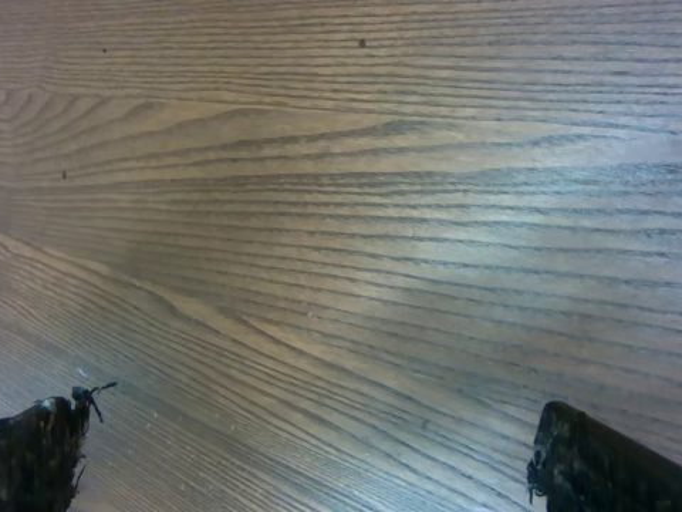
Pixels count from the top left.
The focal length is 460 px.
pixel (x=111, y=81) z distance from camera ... 0.32 meters
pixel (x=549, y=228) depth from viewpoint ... 0.20 meters
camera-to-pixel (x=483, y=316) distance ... 0.21 meters
